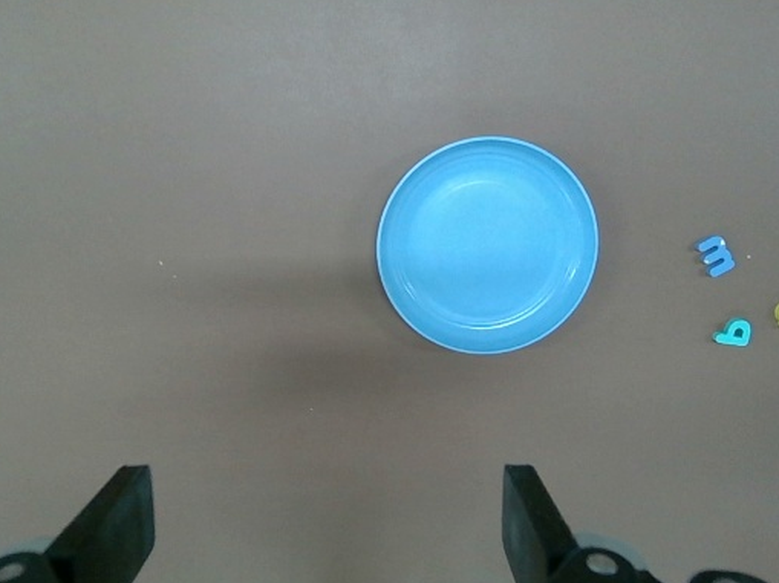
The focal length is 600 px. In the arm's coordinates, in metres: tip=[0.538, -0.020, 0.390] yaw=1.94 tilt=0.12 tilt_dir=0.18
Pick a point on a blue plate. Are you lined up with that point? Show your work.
Blue plate: at (488, 245)
Going straight down, the gripper lands at: (365, 233)
Offset right in the picture ≈ 0.112 m
Offset up in the picture ≈ -0.011 m
Picture right, in the arm's axes = (cos(yaw), sin(yaw)) = (cos(1.94), sin(1.94)) = (-0.361, 0.933)
Picture up, in the arm's axes = (-sin(yaw), cos(yaw)) = (-0.933, -0.361)
Move = offset right · picture right + offset up · picture up = 0.112 · (-0.361, 0.933) + (-0.011) · (-0.933, -0.361) = (-0.030, 0.108) m
Target = tip + move = (0.538, -0.020) + (-0.030, 0.108) = (0.508, 0.088) m
Distance to move = √((-0.030)² + 0.108²) = 0.112 m
Lined up (within 0.02 m)? 0.112 ≥ 0.02, so no
